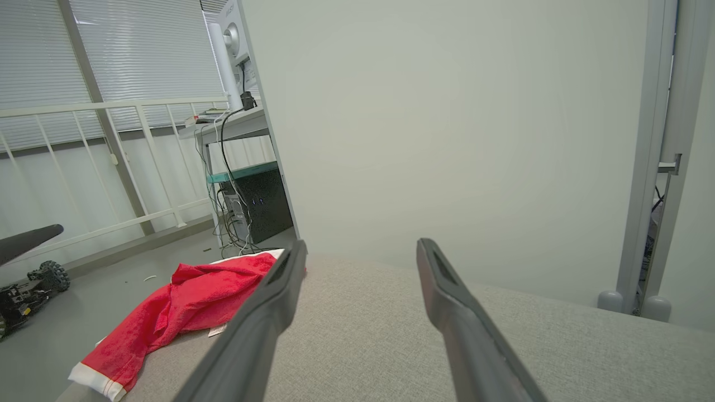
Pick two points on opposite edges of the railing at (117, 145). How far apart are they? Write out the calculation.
Real size ≈ 82.6 cm
Endpoints: (112, 102), (129, 226)
Apparent size = √((129 − 112)² + (226 − 102)²) = 125 px
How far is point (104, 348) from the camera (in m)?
0.32
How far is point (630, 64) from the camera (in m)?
0.40
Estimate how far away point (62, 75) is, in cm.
154.7
